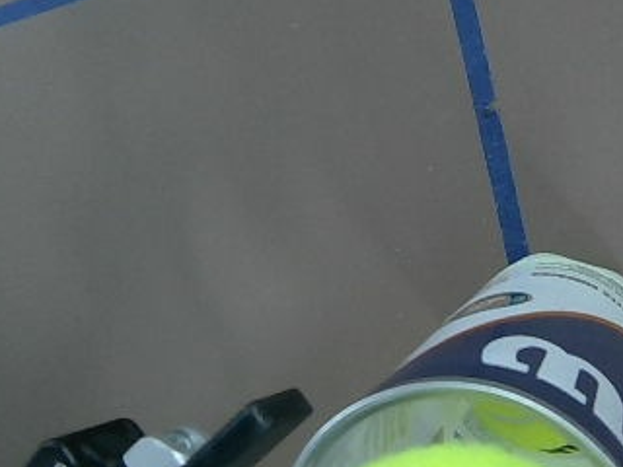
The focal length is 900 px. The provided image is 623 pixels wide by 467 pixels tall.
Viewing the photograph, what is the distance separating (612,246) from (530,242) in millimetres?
33

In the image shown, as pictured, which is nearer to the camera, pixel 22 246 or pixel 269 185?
pixel 269 185

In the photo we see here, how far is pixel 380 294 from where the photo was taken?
1.304ft

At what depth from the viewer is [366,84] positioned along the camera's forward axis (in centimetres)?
38.9

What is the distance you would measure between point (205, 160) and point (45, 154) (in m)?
0.09

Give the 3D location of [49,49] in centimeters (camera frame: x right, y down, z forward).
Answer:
(-12.8, -9.0, 44.6)

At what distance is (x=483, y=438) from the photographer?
18.3 centimetres

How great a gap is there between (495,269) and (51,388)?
0.23 metres

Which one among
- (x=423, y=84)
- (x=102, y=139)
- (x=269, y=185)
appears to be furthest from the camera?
(x=102, y=139)

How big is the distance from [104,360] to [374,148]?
0.573 ft

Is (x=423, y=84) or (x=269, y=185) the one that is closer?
(x=423, y=84)

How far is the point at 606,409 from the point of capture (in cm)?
19.7

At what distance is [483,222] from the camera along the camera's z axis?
0.38 metres

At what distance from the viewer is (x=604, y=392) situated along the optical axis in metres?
0.20

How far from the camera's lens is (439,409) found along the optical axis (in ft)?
0.63

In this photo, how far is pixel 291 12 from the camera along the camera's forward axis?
1.306 feet

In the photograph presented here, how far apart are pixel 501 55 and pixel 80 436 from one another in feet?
0.77

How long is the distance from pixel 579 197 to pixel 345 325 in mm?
118

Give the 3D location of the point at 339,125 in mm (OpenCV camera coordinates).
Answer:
(13, -48, 396)

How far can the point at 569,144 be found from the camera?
0.36m

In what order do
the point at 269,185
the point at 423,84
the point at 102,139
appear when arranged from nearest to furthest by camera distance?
1. the point at 423,84
2. the point at 269,185
3. the point at 102,139

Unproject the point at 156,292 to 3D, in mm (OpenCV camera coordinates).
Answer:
(-74, 28, 439)

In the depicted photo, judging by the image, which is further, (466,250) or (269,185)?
(269,185)
